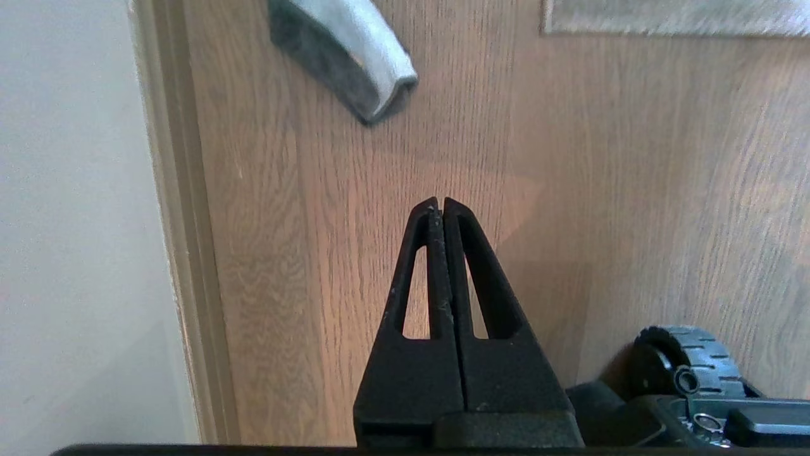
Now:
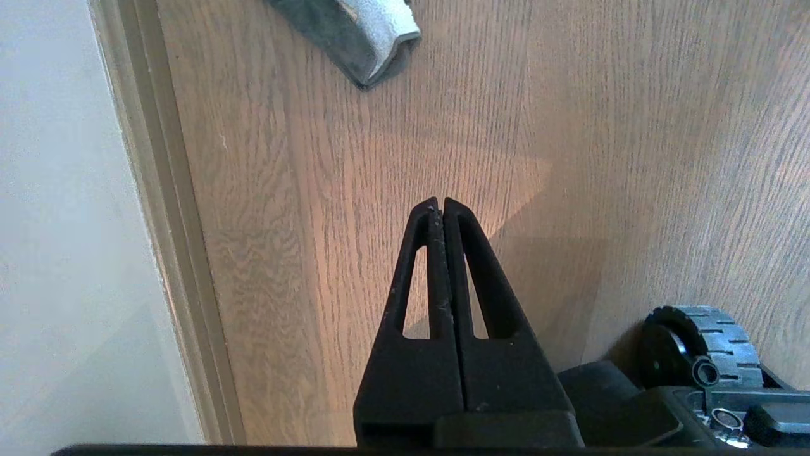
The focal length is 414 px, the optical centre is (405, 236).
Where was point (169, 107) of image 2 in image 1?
[193, 142]
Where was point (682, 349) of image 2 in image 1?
[667, 366]
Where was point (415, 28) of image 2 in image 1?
[413, 72]
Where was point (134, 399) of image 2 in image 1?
[144, 413]
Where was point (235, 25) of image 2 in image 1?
[256, 71]
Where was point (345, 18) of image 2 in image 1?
[353, 65]
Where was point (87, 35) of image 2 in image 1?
[131, 78]
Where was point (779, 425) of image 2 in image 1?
[757, 427]
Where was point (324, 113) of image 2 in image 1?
[332, 147]
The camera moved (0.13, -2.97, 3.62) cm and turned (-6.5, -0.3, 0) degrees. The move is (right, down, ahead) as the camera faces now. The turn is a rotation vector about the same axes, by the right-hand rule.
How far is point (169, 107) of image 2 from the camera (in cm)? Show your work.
In image 1: (193, 142)
Lens distortion: small
Corrected for the turn = (193, 142) rotated by (6.5, 0.3, 0) degrees = (189, 91)
Shift in x = 189 - 169 = 20 px
Pixels from centre = 189 - 405 = -216 px
Depth = (focal length * move right - pixels from centre * move ahead) / shift = (414 * 0.13 - (-216) * 3.62) / 20 = (53.82 - (-781.92)) / 20 = 835.74 / 20 = 41.8 cm
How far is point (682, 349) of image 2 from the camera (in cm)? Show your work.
In image 1: (667, 366)
Lens distortion: small
Corrected for the turn = (667, 366) rotated by (6.5, 0.3, 0) degrees = (663, 316)
Shift in y = 316 - 349 = -33 px
Pixels from centre = 316 - 236 = 80 px
Depth = (focal length * move down - pixels from centre * move ahead) / shift = (414 * (-2.97) - 80 * 3.62) / (-33) = (-1229.58 - 289.6) / (-33) = -1519.18 / (-33) = 46.0 cm
